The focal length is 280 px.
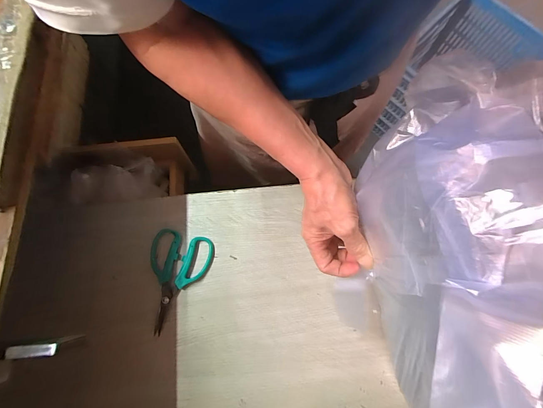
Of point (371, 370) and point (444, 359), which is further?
point (371, 370)

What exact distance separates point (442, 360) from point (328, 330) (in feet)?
0.894

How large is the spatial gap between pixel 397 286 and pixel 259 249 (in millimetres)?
244

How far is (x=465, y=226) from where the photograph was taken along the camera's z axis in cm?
17.4

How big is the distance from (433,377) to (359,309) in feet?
0.528

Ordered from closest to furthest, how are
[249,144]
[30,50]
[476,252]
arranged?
[476,252], [30,50], [249,144]

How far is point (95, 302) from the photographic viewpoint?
406mm

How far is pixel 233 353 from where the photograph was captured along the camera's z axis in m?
0.426

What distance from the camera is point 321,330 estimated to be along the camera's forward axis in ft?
1.432

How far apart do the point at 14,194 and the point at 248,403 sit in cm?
39.4

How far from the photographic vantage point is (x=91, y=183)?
0.518 meters

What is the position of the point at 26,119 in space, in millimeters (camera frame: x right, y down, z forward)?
(-254, -87, 294)

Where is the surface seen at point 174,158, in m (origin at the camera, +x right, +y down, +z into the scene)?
(-0.203, -0.096, 0.595)

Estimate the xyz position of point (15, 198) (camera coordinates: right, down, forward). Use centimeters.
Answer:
(-25.1, -0.5, 27.9)

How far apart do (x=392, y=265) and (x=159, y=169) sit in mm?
502

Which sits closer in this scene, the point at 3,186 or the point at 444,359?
the point at 444,359

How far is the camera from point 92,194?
0.505m

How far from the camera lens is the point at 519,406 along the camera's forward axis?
6.49 inches

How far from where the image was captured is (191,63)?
0.911 ft

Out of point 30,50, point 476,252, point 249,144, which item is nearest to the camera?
point 476,252

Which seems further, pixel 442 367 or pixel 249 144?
pixel 249 144

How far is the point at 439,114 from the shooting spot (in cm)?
24.9
